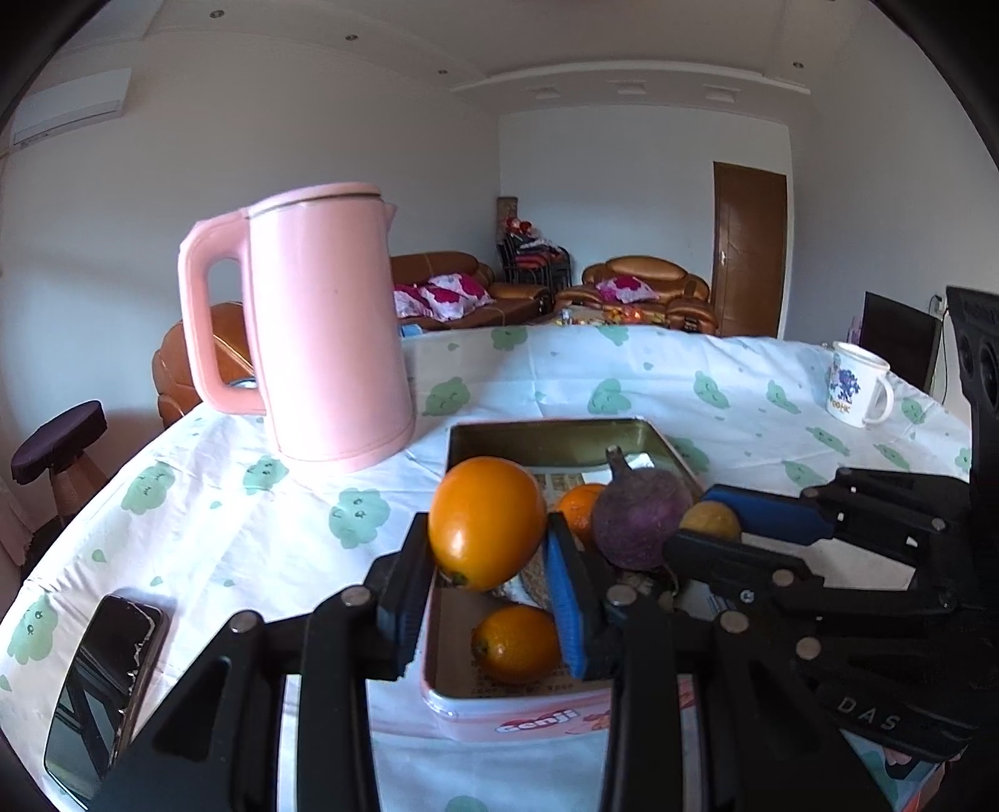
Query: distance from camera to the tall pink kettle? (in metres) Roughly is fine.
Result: 0.23 meters.
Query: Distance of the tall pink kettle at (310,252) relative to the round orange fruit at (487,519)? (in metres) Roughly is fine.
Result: 0.24 meters.
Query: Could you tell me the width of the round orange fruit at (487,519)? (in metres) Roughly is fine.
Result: 0.03 meters.
